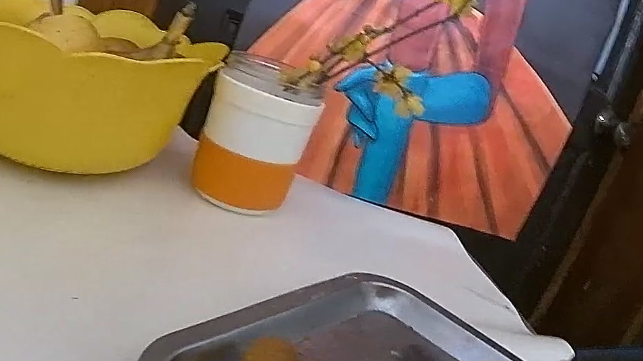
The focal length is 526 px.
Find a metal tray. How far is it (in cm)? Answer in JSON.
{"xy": [385, 304], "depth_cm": 31.8}
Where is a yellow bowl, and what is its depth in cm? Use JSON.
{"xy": [67, 99], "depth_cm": 27.1}
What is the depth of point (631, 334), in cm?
76.6
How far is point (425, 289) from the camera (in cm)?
38.2
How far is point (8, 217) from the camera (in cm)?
25.5
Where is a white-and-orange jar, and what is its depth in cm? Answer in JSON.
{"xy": [255, 141], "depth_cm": 35.6}
